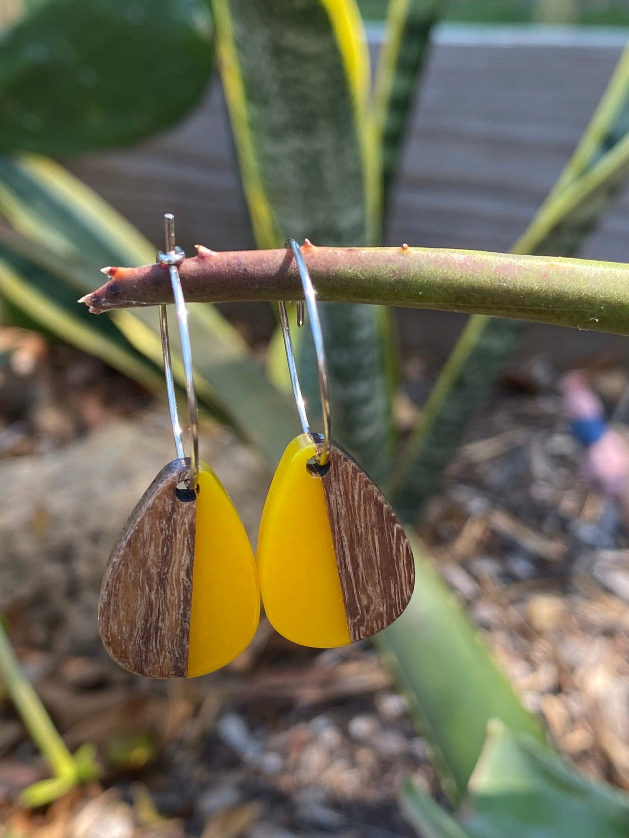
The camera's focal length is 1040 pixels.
In this image, the depth of the yellow resin section at <220, 582> is roughly 12 centimeters.
The scene depth at the stainless steel ear wire at <187, 351> is 12 centimeters.
Relative to the camera, the earring at <179, 553> sits at a depth of 12 centimeters.
From where the picture was taken, the spot at pixel <466, 300> is about 11 centimeters away.
From the lens, the spot at pixel <280, 590> is about 12 centimeters away.
The depth of the spot at pixel <270, 263> is 11 centimeters.
The z-distance from the camera to the spot at pixel <442, 262> is 11 centimeters.
